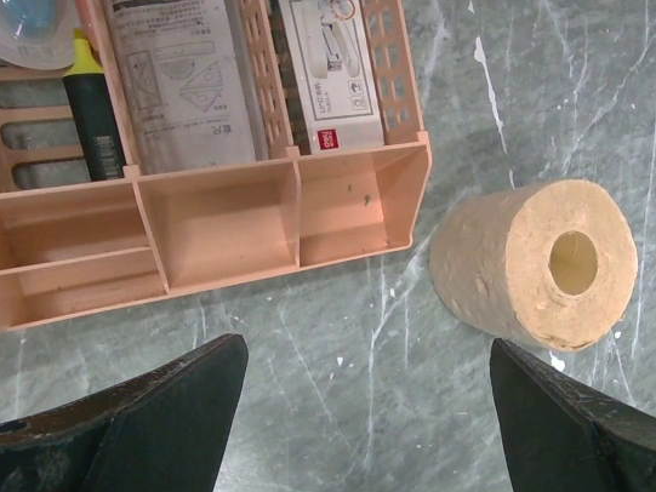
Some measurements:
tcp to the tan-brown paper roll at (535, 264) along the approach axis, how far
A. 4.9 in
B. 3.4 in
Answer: A. 4.9 in
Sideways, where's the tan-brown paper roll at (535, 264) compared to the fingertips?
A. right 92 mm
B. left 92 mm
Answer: A. right 92 mm
